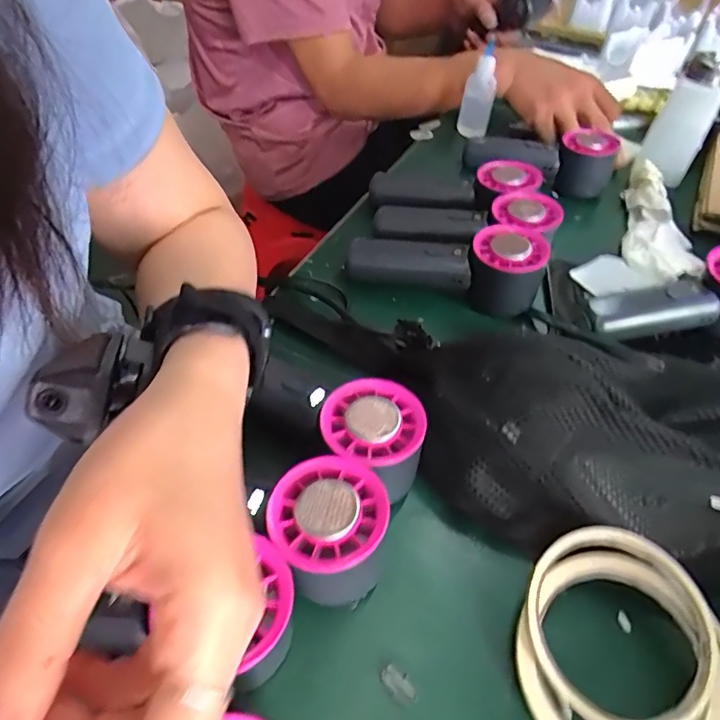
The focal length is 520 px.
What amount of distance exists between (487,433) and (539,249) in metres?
0.18

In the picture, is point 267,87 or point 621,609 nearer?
point 621,609

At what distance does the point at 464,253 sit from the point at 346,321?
0.11 m

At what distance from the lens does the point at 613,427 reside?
0.947ft

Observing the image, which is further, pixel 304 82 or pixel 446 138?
pixel 304 82

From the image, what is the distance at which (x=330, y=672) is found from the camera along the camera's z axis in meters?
0.25

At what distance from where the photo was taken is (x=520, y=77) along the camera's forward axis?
1.882 feet

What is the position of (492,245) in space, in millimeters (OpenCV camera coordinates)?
(102, -88, 398)

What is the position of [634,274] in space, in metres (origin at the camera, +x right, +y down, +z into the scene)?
(0.240, -0.074, 0.452)

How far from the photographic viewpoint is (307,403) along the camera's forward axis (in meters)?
0.31

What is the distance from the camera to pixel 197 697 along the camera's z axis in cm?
12.7

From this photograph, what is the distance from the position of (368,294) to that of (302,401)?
0.495 feet

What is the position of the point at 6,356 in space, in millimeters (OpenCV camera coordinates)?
(-132, -1, 193)

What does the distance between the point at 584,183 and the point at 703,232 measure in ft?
0.42

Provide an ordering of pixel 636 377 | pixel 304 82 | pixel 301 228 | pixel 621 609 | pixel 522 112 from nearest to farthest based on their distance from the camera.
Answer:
1. pixel 621 609
2. pixel 636 377
3. pixel 522 112
4. pixel 304 82
5. pixel 301 228

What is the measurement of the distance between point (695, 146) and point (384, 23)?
637 mm

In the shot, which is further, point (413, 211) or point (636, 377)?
point (413, 211)

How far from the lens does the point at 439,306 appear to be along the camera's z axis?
1.407 feet

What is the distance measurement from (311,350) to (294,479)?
14.1 centimetres

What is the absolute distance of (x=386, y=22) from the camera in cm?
96.5

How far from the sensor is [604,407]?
0.943 ft

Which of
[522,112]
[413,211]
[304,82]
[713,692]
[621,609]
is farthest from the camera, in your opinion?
[304,82]

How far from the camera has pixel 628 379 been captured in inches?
12.87
